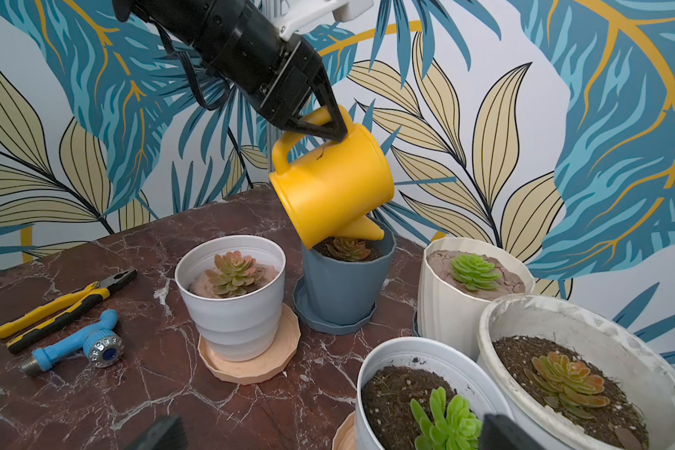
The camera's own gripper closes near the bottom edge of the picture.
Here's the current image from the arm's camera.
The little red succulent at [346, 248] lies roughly 335 millimeters from the fingertips.
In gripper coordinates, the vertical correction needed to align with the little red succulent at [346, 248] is 98 millimeters down.
